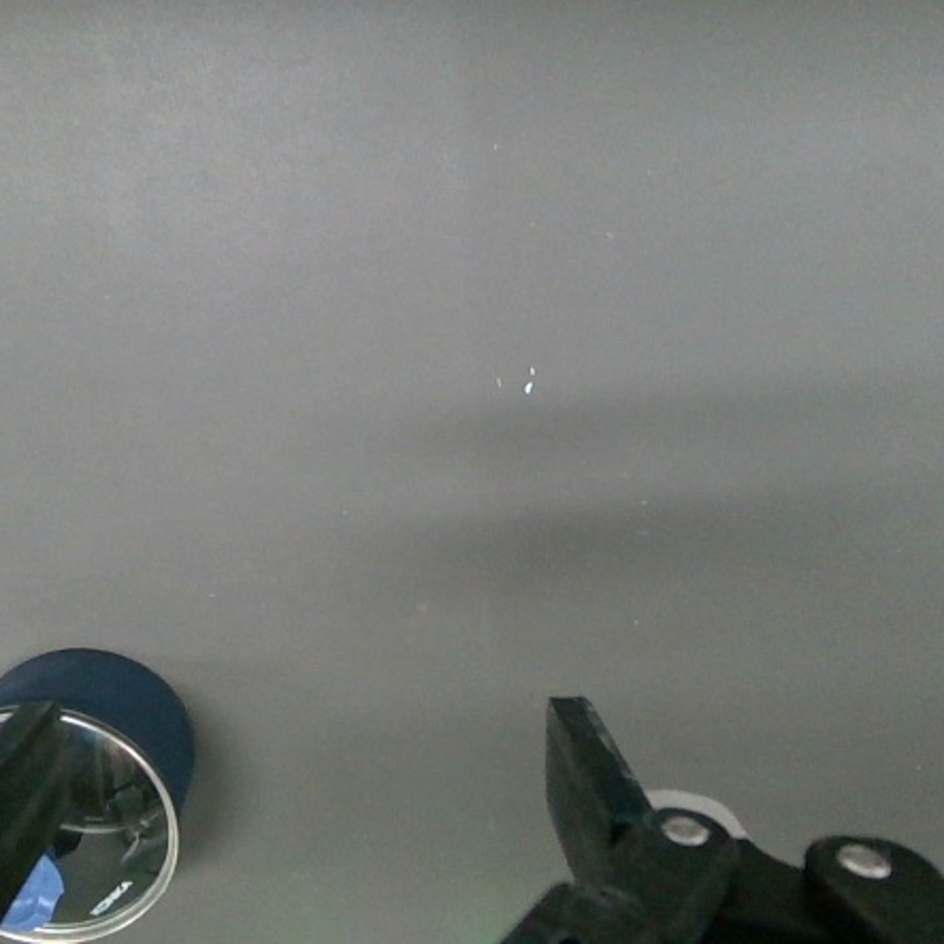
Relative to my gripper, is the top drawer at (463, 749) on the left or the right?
This photo doesn't show any top drawer.
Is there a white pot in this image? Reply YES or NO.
NO
